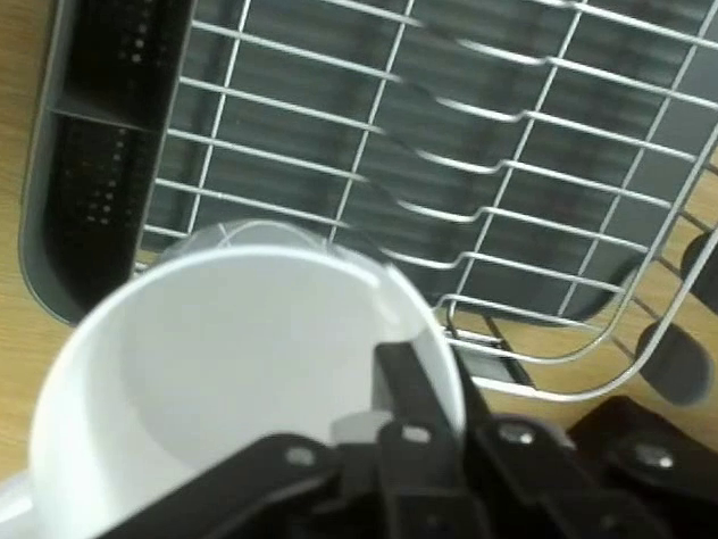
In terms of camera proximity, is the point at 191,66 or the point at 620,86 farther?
the point at 620,86

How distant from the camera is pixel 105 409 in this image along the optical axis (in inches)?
7.21

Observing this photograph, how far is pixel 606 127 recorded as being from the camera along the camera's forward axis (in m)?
0.52

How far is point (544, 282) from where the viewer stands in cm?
56.8

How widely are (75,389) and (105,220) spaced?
325 mm

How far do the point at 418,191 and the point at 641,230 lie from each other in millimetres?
150

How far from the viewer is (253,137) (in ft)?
1.61

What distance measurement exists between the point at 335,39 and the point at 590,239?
0.21 m

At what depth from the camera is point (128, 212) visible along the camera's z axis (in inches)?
16.45

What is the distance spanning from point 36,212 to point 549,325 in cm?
36.1

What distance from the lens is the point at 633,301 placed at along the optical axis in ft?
1.98

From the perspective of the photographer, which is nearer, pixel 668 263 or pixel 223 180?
pixel 223 180

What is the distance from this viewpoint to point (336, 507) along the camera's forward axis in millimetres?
120

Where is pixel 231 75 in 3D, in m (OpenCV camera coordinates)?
(-0.073, -0.109, 0.470)

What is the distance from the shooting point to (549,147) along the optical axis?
52.4 cm

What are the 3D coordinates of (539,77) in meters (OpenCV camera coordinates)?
(0.103, -0.111, 0.502)

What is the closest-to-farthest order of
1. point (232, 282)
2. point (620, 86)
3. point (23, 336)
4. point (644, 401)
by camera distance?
point (232, 282) < point (620, 86) < point (23, 336) < point (644, 401)

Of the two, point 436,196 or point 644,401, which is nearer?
point 436,196

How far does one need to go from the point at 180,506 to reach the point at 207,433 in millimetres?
94

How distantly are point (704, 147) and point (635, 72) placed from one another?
2.77 inches

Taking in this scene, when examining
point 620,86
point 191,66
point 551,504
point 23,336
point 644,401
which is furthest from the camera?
point 644,401

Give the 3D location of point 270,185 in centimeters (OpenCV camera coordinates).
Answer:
(-5.4, -5.1, 50.6)

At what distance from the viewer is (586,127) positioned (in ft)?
1.69
